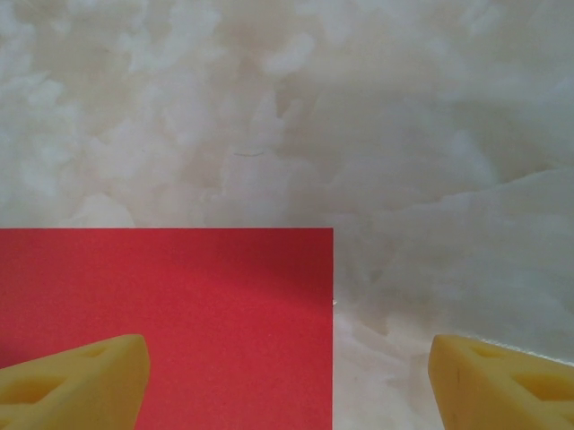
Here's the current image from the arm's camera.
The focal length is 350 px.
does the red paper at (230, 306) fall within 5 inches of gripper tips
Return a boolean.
true
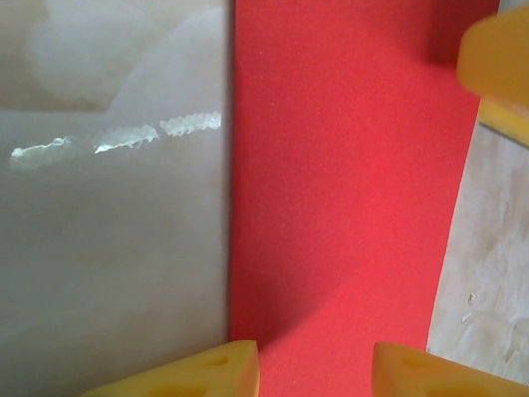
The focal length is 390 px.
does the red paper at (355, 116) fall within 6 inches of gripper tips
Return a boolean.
true
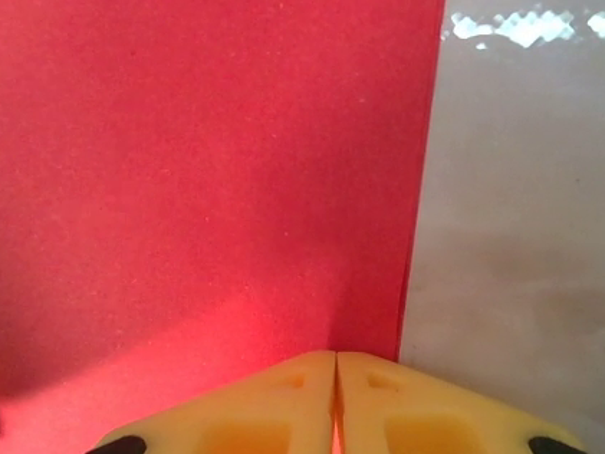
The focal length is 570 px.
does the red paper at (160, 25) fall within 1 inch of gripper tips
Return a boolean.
false
